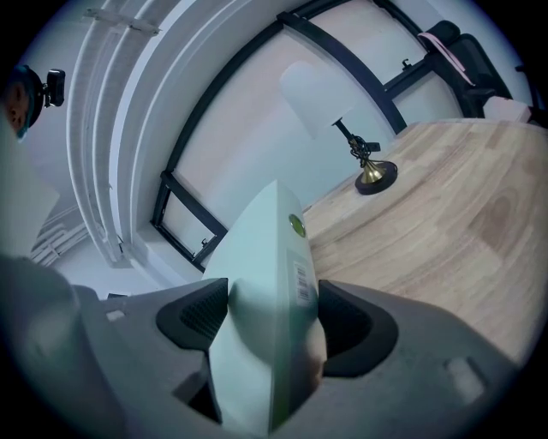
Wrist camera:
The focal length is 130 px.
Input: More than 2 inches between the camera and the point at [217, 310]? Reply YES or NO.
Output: YES
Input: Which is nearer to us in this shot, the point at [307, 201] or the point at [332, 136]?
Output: point at [332, 136]
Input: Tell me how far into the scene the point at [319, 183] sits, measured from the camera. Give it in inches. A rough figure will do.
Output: 32
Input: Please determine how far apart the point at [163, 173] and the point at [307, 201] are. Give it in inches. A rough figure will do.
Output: 52
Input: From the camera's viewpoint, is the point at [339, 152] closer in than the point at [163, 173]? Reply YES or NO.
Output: YES
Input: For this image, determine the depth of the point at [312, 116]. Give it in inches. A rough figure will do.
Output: 9
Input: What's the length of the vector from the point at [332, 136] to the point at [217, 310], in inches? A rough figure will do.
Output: 36
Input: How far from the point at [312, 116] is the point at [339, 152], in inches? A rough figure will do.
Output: 24
